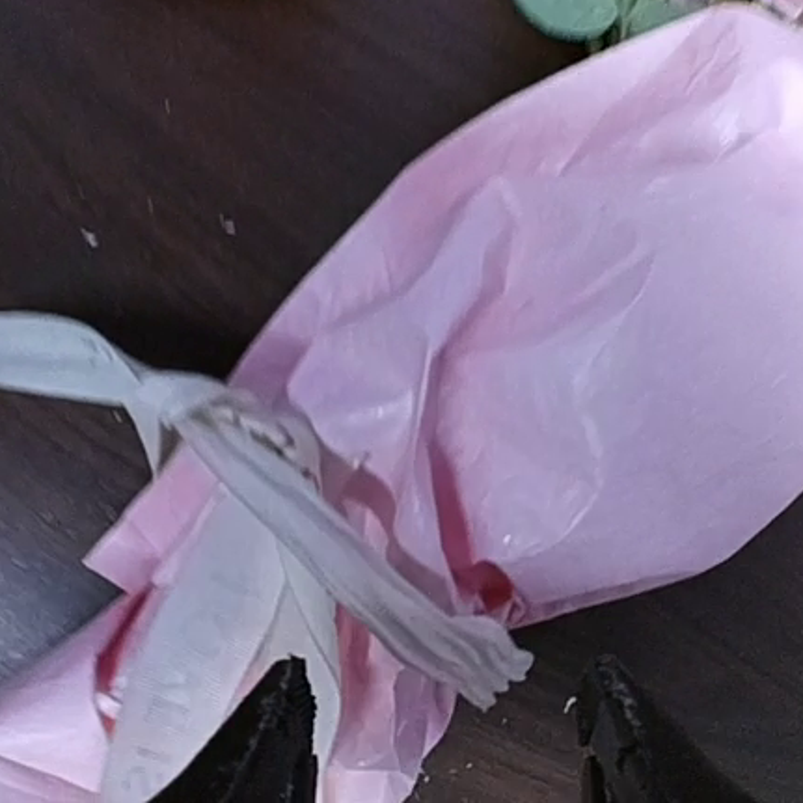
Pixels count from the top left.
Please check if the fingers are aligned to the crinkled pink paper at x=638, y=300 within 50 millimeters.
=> no
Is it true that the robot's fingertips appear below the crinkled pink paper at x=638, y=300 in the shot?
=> yes
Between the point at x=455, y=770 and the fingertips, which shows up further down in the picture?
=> the point at x=455, y=770
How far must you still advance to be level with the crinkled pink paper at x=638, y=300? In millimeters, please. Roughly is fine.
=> ~52 millimeters
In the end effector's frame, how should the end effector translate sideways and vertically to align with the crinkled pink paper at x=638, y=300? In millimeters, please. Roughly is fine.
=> right by 38 millimeters and up by 48 millimeters
